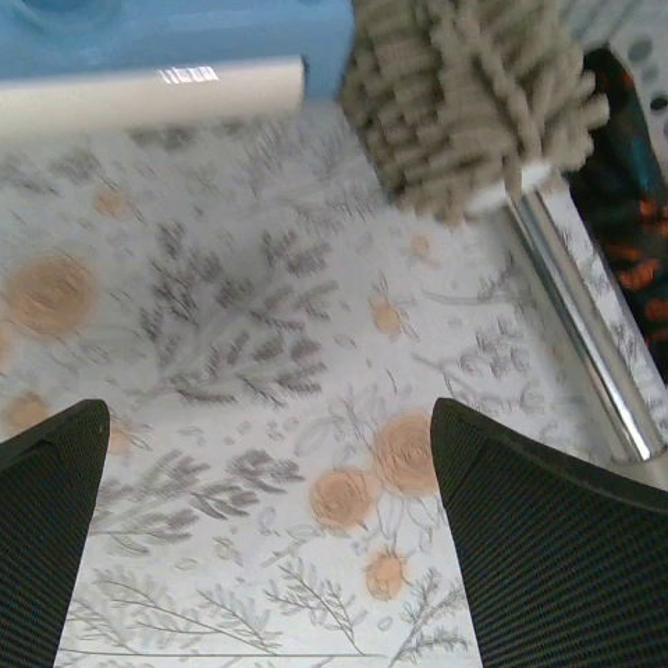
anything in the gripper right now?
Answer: No, the jaws are open with nothing between them but the floral surface below.
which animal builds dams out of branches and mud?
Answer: The beaver
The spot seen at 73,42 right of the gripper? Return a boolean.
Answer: False
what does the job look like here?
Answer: Probably picking up or sorting household items
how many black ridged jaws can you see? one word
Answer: Two
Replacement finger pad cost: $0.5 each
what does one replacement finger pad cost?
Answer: $0.5
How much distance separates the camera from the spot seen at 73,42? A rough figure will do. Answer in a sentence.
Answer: It's roughly 21 cm from the lens.
